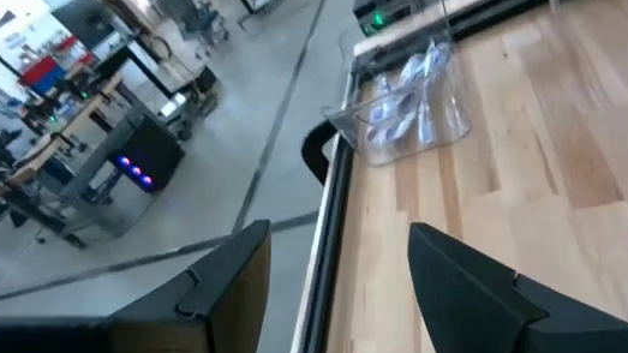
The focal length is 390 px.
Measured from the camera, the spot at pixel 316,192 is 84.7 in away.
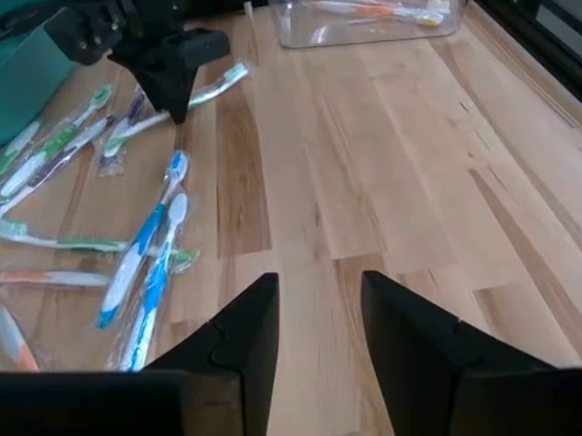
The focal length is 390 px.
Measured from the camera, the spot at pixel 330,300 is 11.0 in away.
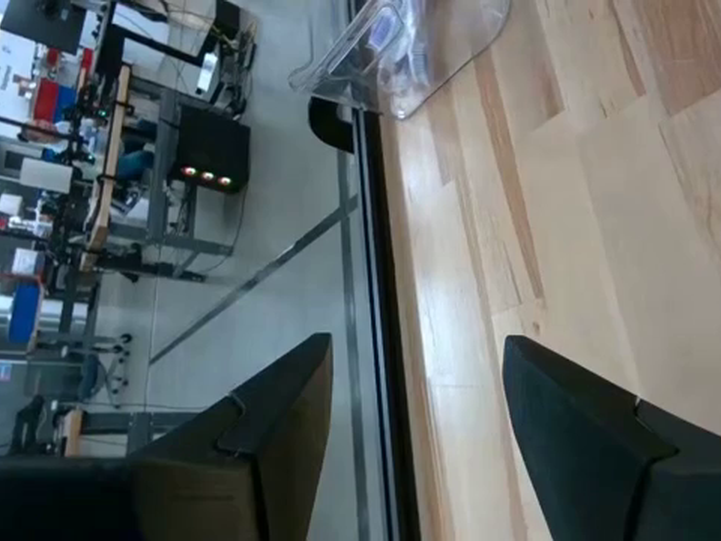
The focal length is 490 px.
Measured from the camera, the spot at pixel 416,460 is 14.5 in away.
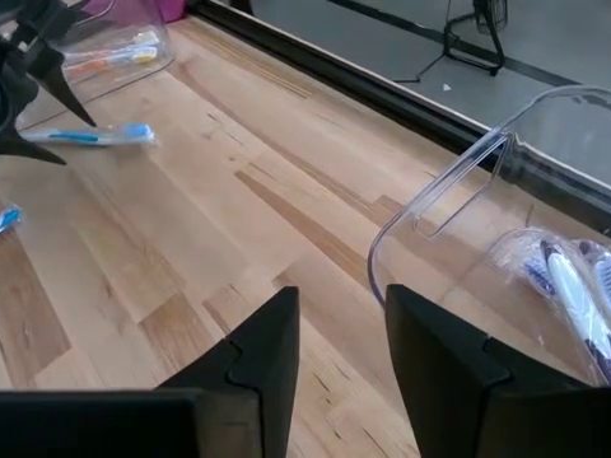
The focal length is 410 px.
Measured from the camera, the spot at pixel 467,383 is 2.5 in away.
